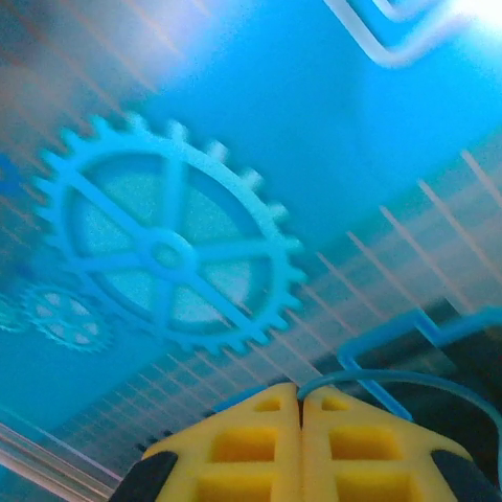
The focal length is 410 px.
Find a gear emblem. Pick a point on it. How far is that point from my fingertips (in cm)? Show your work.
Where the fingertips would meet: at (302, 407), depth ≈ 9.3 cm
Gear emblem: at (167, 235), depth ≈ 40.5 cm
Forward = object depth − fingertip depth = 40.5 − 9.3 = 31.2 cm
Right of the fingertips ≈ -12.9 cm
Down from the fingertips ≈ -5.4 cm
Distance = √(forward² + right² + down²) = √(31.2² + (-12.9)² + (-5.4)²) = 34.2 cm
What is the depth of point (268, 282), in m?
0.411
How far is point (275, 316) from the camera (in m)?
0.436
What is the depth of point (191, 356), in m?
0.508
